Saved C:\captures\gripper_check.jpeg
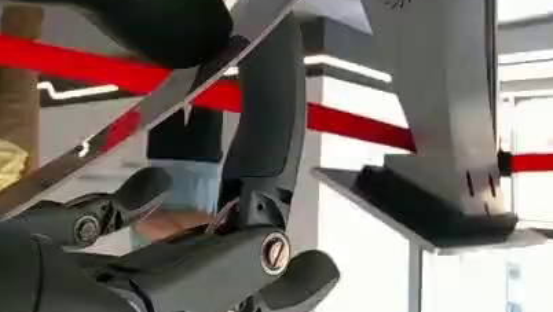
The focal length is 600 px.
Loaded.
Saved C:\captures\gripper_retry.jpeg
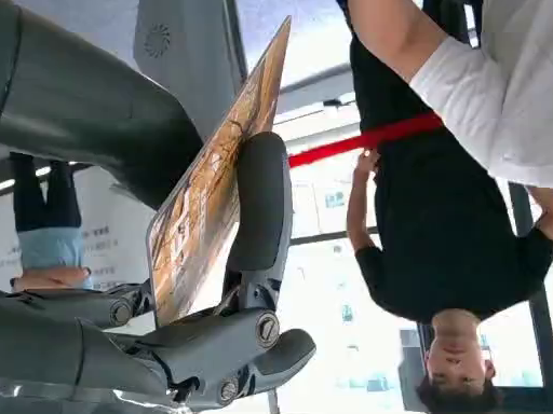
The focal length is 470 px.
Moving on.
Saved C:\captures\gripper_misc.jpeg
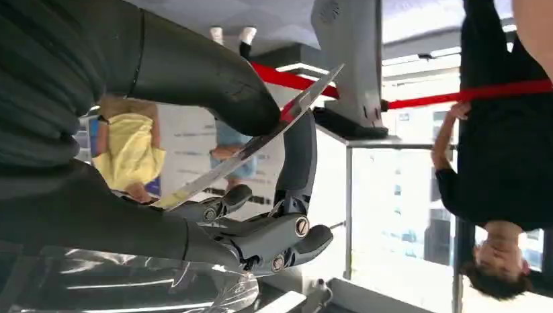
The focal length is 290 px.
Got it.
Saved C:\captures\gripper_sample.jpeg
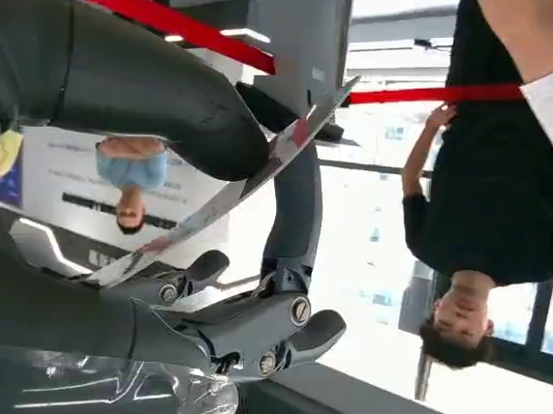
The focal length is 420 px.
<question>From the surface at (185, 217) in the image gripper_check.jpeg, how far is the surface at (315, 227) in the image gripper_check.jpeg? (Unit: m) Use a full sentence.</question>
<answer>The distance separating the surface at (185, 217) in the image gripper_check.jpeg and the surface at (315, 227) in the image gripper_check.jpeg is roughly 0.84 m.</answer>
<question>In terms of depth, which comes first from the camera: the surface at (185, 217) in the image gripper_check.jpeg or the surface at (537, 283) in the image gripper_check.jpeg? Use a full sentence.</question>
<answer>Of the surface at (185, 217) in the image gripper_check.jpeg and the surface at (537, 283) in the image gripper_check.jpeg, the one in front from the camera's view is the surface at (185, 217) in the image gripper_check.jpeg.</answer>
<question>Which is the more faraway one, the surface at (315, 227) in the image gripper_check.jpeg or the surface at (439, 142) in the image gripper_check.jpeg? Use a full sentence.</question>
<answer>Of the surface at (315, 227) in the image gripper_check.jpeg and the surface at (439, 142) in the image gripper_check.jpeg, the camera is farther from the surface at (315, 227) in the image gripper_check.jpeg.</answer>
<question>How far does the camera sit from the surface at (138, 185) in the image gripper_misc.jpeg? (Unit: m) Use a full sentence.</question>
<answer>The surface at (138, 185) in the image gripper_misc.jpeg has a depth from the camera of 2.25 m.</answer>
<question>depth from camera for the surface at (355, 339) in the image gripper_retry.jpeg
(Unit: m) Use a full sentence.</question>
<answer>The surface at (355, 339) in the image gripper_retry.jpeg lies at roughly 3.71 m from the camera.</answer>
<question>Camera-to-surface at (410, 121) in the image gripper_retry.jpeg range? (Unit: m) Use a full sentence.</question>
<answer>From where the picture was taken, the surface at (410, 121) in the image gripper_retry.jpeg is about 1.40 m away.</answer>
